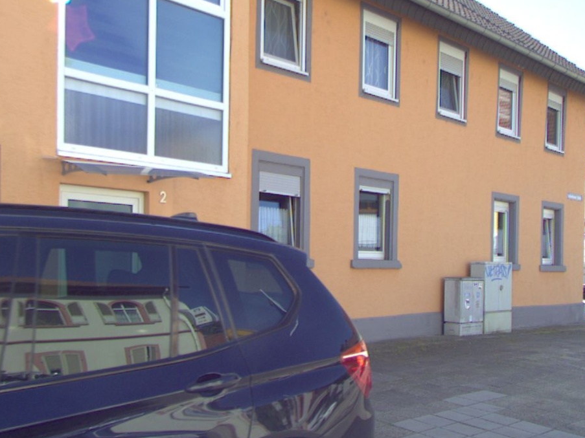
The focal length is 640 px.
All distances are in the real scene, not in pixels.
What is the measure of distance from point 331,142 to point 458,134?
3.84m

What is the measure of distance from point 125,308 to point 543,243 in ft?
50.3

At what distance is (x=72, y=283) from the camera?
2102 mm

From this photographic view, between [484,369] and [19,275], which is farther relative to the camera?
[484,369]

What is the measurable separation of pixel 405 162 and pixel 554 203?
614 centimetres

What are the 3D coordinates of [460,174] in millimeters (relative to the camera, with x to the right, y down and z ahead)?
(3389, -841, 13360)

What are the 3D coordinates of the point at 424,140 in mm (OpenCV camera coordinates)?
(2471, -1399, 12458)

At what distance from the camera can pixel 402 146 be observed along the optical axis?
1196 cm

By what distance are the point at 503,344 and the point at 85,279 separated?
9.95 metres

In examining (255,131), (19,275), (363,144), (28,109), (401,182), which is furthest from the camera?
(401,182)

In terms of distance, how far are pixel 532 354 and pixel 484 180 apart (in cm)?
494

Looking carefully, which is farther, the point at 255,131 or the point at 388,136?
the point at 388,136

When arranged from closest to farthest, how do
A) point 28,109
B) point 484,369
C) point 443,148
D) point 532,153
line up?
point 28,109 → point 484,369 → point 443,148 → point 532,153

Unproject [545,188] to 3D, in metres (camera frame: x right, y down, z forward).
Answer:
(6.09, -0.67, 16.06)

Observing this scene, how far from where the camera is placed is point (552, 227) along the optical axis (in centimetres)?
1699

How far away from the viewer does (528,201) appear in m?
15.4

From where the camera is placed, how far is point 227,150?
767 cm

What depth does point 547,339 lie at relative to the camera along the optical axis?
11898 millimetres

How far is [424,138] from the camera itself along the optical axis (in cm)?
1246

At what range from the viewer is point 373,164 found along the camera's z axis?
1137cm

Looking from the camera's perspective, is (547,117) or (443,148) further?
(547,117)

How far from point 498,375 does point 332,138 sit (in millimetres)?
4391

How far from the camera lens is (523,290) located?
49.8ft
